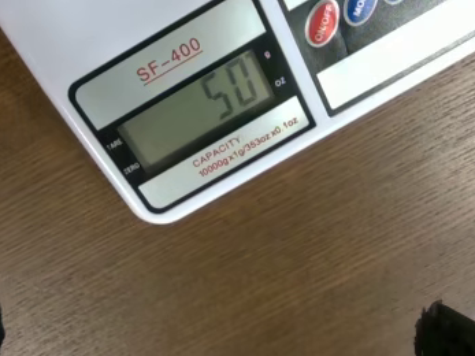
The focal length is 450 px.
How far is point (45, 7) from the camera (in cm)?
13.3
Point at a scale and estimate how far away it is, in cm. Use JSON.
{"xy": [214, 36], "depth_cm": 14.4}
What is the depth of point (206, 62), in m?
0.146
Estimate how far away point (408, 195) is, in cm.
19.2
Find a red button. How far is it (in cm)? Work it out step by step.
Location: (321, 28)
Endpoints: (322, 0), (322, 45)
Apparent size = 45 − 0 = 45 px
Actual size ≈ 1.4 cm
Depth = focal length × actual size / apparent size = 450 × 1.4 / 45 = 14.0 cm
